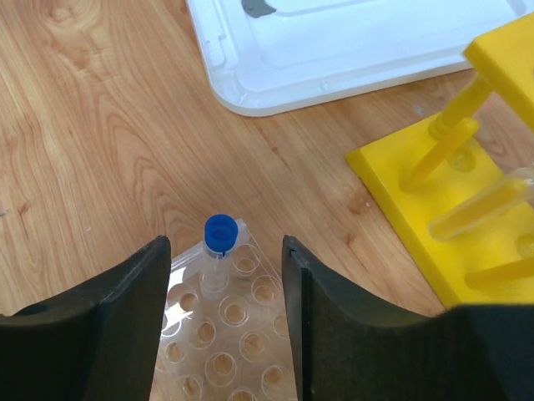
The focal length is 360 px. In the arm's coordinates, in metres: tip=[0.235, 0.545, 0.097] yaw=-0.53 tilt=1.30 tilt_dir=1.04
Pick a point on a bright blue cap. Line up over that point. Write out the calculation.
Bright blue cap: pixel (220, 225)
Spot straight below the gripper: (226, 245)
Gap right in the picture ≈ -0.002 m
Gap up in the picture ≈ 0.003 m
Picture right, in the arm's axes = (cos(yaw), sin(yaw)) = (cos(-0.53), sin(-0.53)) = (0.863, -0.506)
Picture up, in the arm's axes = (-sin(yaw), cos(yaw)) = (0.506, 0.863)
Move = gap right × picture right + gap up × picture up = -0.002 × (0.863, -0.506) + 0.003 × (0.506, 0.863) = (0.000, 0.004) m
Goal = tip + move = (0.235, 0.545) + (0.000, 0.004) = (0.235, 0.549) m
Distance to move = √(0.000² + 0.004²) = 0.004 m
Lined up already (within 0.02 m)? 0.004 < 0.02, so yes
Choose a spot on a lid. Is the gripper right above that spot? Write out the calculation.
Lid: pixel (299, 53)
Spot straight below the gripper: (226, 245)
Gap right in the picture ≈ 0.049 m
Gap up in the picture ≈ 0.166 m
Picture right, in the arm's axes = (cos(yaw), sin(yaw)) = (cos(-0.53), sin(-0.53)) = (0.863, -0.506)
Picture up, in the arm's axes = (-sin(yaw), cos(yaw)) = (0.506, 0.863)
Move = gap right × picture right + gap up × picture up = 0.049 × (0.863, -0.506) + 0.166 × (0.506, 0.863) = (0.126, 0.118) m
Goal = tip + move = (0.235, 0.545) + (0.126, 0.118) = (0.361, 0.663) m
Distance to move = √(0.126² + 0.118²) = 0.173 m
Lined up (within 0.02 m)? 0.173 ≥ 0.02, so no
